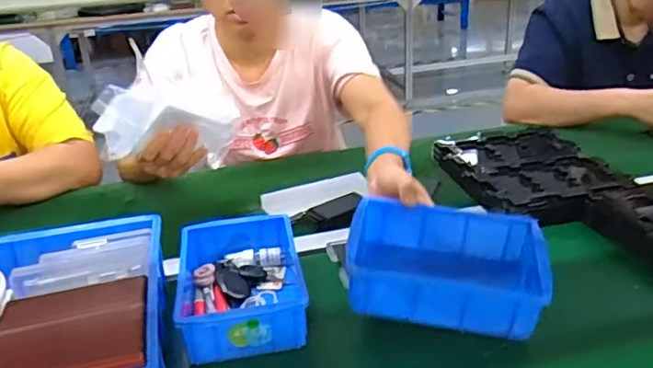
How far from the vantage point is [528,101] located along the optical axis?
1242 mm

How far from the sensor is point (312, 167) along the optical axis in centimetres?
106.5

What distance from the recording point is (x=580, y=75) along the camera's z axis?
1.302 metres

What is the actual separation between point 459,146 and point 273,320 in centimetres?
57.9

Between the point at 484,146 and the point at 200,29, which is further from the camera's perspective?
the point at 200,29

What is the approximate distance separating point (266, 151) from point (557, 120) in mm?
618

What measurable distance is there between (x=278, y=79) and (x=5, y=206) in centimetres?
52.7

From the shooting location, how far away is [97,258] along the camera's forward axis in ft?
2.164

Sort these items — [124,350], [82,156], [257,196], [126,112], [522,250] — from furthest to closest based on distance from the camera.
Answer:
[82,156] → [257,196] → [126,112] → [522,250] → [124,350]

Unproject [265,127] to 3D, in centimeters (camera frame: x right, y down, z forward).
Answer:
(-12.0, -11.1, 113.8)

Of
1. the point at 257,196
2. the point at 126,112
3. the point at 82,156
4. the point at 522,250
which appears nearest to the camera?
the point at 522,250

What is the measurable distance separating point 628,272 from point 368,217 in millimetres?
324

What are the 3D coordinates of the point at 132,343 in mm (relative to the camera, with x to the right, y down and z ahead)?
(-176, 145, 529)

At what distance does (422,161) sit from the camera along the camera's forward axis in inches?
42.70

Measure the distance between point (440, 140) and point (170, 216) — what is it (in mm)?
492

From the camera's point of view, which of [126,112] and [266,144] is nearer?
[126,112]

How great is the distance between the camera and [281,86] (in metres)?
1.135

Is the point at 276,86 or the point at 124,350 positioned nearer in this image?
the point at 124,350

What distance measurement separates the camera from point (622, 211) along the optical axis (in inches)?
29.56

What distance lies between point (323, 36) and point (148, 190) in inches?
16.76

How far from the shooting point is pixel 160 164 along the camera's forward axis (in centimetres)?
82.7

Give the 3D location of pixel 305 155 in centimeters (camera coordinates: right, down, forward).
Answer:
(-4.1, -5.5, 114.1)

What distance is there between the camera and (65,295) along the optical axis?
586 millimetres
